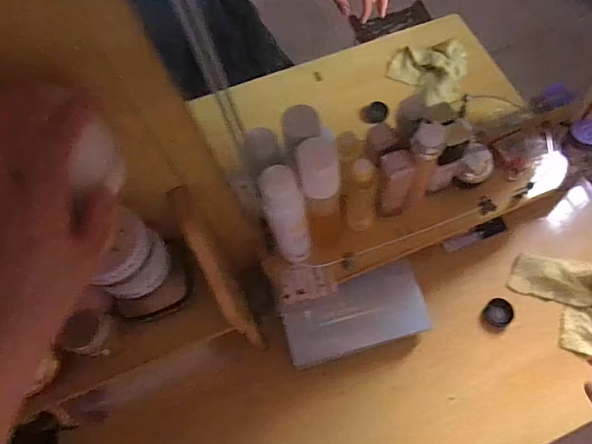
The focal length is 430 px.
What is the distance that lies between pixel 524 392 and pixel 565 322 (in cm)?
12.0

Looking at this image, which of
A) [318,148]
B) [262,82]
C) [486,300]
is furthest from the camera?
[262,82]

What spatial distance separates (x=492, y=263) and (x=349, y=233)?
242mm

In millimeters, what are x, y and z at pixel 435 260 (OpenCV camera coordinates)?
(208, 58, 627)

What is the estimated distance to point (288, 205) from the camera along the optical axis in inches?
17.78

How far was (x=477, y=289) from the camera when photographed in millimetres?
608

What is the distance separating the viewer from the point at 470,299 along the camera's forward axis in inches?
23.72

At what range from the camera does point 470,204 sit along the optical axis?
564 mm

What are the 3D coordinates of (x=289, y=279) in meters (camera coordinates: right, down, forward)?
(-0.008, 0.072, 0.540)

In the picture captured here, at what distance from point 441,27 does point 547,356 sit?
2.024 feet

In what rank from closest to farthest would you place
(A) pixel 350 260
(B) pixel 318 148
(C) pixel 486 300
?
(B) pixel 318 148 → (A) pixel 350 260 → (C) pixel 486 300

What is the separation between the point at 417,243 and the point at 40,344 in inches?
16.52

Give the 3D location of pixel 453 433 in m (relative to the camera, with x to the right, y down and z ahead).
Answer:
(0.201, 0.269, 0.532)

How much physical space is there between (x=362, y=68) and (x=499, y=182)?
37.9 cm

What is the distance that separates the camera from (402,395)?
22.26 inches

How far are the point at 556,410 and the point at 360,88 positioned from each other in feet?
2.00

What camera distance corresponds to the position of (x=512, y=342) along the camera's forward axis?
1.872ft

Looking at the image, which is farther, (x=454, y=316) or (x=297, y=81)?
(x=297, y=81)

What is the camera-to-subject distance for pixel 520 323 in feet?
1.90

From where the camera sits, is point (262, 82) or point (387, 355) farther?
point (262, 82)

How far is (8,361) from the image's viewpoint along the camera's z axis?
386mm

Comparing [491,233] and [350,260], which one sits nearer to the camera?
[350,260]

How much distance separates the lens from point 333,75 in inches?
32.52
